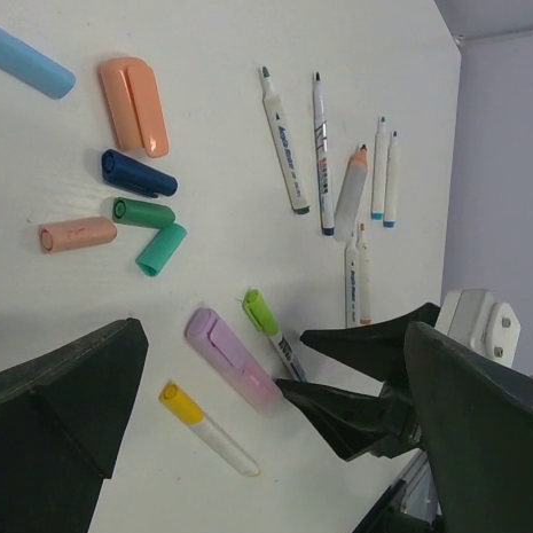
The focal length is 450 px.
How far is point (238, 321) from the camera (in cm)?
31.0
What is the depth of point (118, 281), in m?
0.223
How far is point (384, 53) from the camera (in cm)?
48.3
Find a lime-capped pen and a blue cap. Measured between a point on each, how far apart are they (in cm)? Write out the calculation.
Lime-capped pen: pixel (255, 306), depth ≈ 31.1 cm
Blue cap: pixel (123, 172), depth ≈ 20.7 cm
Difference in the image plane ≈ 8.7 cm
Depth difference = 31.1 - 20.7 = 10.4 cm
Total distance = √(difference in the image plane² + depth difference²) = √(8.7² + 10.4²) = 13.6 cm
